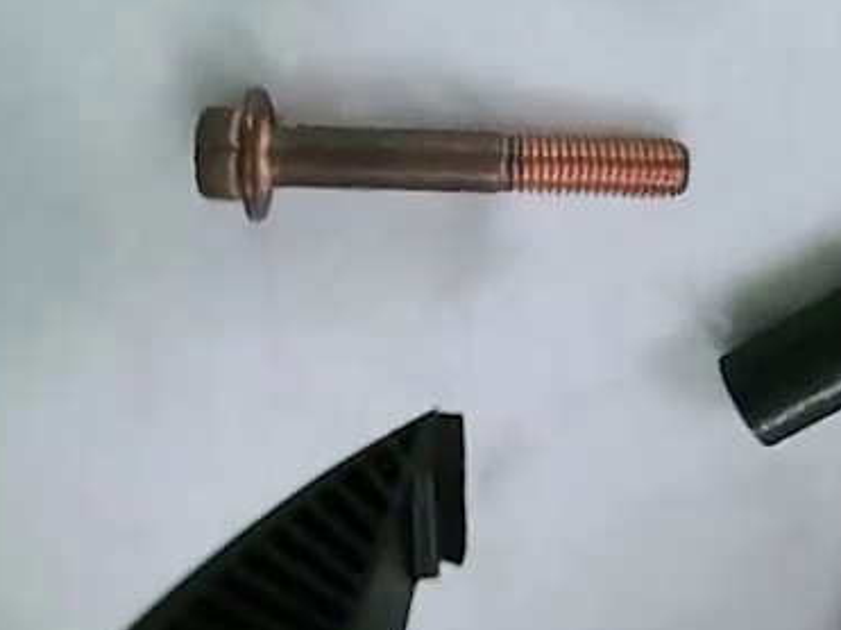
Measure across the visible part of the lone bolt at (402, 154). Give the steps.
Actual size: about 7.5 cm
Endpoints: (193, 154), (687, 154)
Size in the image = 687 - 193 = 494 px
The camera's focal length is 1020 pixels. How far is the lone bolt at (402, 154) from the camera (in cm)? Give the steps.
Depth = focal length * actual size / size in the image = 1020 * 7.5 / 494 = 15.5 cm
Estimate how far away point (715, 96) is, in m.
0.160
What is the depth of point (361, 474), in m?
0.118
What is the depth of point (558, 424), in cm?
19.1
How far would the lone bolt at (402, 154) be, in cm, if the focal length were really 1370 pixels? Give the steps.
Depth = focal length * actual size / size in the image = 1370 * 7.5 / 494 = 20.8 cm
